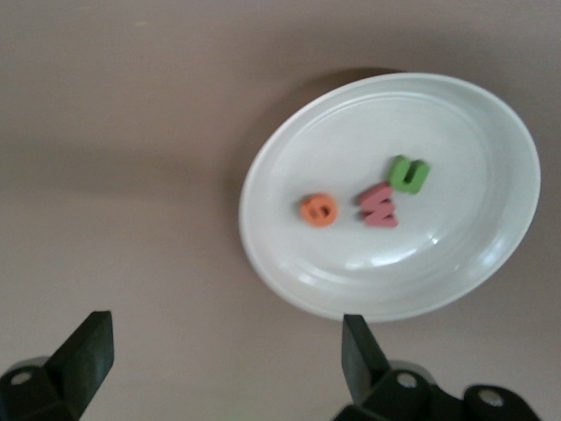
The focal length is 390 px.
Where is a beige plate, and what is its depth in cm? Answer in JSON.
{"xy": [279, 239], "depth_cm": 29.3}
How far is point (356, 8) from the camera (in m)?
0.23
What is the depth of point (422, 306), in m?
0.31
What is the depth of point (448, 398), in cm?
10.4
